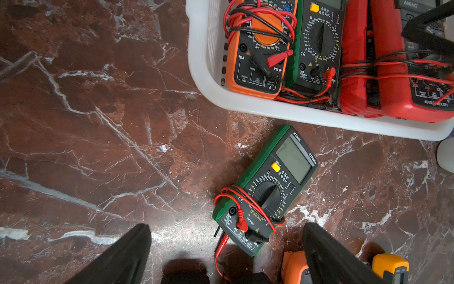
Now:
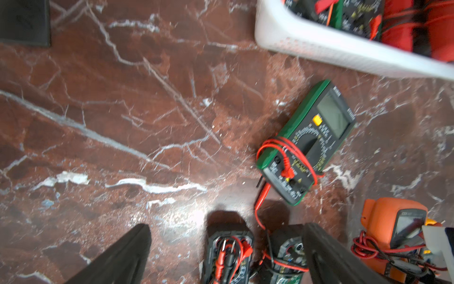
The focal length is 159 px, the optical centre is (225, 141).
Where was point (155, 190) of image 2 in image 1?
[105, 241]
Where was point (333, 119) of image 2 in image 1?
[293, 164]
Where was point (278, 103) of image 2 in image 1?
[240, 146]
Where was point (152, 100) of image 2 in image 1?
[103, 149]
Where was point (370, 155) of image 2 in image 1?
[338, 193]
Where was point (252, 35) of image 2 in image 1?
hidden
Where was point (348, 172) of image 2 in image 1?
[316, 211]
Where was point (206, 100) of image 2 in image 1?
[162, 146]
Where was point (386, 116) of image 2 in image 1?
[353, 154]
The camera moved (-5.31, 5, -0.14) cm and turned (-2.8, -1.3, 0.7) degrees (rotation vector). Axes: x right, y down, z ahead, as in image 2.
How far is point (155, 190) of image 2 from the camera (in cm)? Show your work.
Same point in image 1: (105, 241)
Lens distortion: small, but non-square pixels can throw off triangulation
Depth ≈ 21.2 cm
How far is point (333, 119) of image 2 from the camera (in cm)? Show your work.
Same point in image 1: (293, 164)
Lens distortion: small
Corrected for the turn = (293, 164) rotated by (2.8, 1.3, -0.7) degrees = (297, 155)
Disparity in x = 297 − 333 = -36 px
Pixels from centre = 297 − 225 = 72 px
Depth = (focal length × move right − pixels from centre × move ahead) ÷ disparity = (159 × (-5.31) − 72 × (-0.14)) ÷ (-36) = (-844.29 − (-10.08)) ÷ (-36) = -834.21 ÷ (-36) = 23.2 cm
